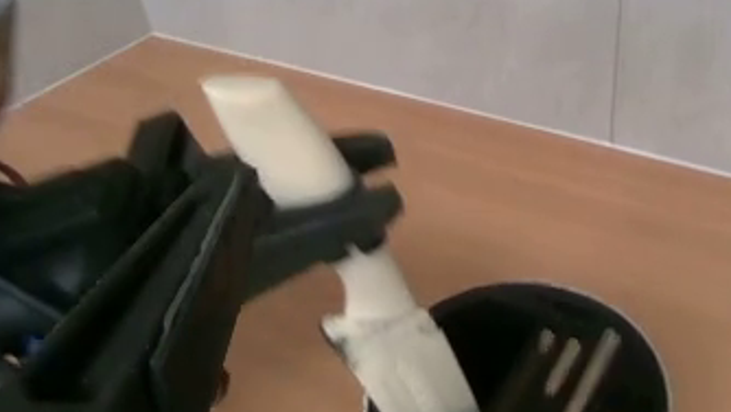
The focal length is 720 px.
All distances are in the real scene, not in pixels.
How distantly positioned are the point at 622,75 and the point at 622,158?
0.103 metres

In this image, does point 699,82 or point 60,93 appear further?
point 60,93

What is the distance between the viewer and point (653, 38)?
2.200ft

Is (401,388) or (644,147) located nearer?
(401,388)

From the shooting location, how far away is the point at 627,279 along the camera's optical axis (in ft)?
2.072

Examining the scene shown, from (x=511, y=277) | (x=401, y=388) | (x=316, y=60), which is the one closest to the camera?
(x=401, y=388)

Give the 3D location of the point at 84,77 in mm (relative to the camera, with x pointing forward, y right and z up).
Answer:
(1121, -407, 189)

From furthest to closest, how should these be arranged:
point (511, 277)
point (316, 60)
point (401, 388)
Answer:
point (316, 60) > point (511, 277) > point (401, 388)

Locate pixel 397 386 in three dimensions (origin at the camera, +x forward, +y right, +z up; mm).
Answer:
(321, 15, -81)

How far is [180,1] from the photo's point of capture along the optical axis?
3.695 feet

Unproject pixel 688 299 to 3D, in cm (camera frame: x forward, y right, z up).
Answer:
(59.5, 28.6, -8.3)

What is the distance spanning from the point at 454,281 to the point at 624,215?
0.194 meters

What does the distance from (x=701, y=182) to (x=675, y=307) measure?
0.193 m

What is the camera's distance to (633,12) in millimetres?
668

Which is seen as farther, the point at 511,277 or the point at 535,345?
the point at 511,277

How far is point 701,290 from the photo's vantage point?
23.58 inches

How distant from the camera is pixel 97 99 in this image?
1.080 m

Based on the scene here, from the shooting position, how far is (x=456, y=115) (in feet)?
2.971

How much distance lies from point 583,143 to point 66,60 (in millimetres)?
744

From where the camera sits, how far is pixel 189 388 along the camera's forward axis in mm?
94

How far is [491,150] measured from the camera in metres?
0.836

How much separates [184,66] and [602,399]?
0.936 m

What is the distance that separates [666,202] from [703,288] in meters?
0.129
